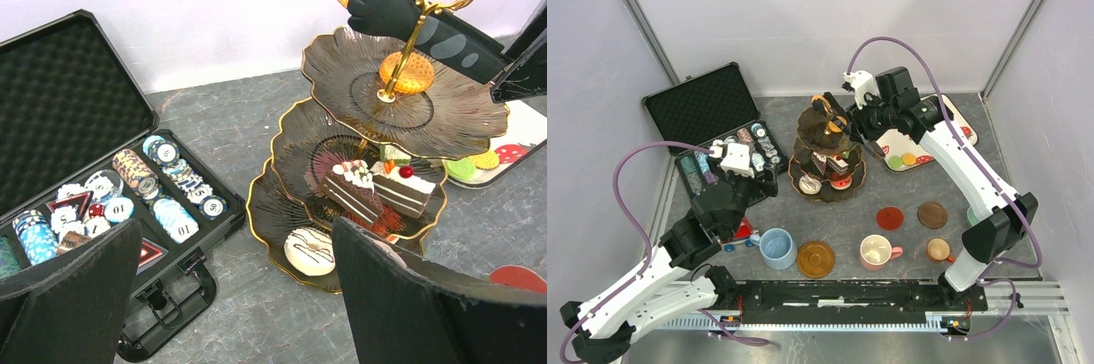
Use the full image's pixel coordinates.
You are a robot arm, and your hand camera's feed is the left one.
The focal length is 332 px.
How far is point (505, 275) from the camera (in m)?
0.431
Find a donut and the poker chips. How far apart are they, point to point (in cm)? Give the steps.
Donut: pixel (310, 252), depth ~ 41.4 cm
Poker chips: pixel (170, 215), depth ~ 45.3 cm
Offset across the image ~ 18.7 cm
Depth offset = 45.3 - 41.4 = 3.9 cm
Distance = sqrt(offset across the image**2 + depth offset**2) = sqrt(18.7**2 + 3.9**2) = 19.1 cm
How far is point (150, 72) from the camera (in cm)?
66.5
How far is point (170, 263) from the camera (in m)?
0.409
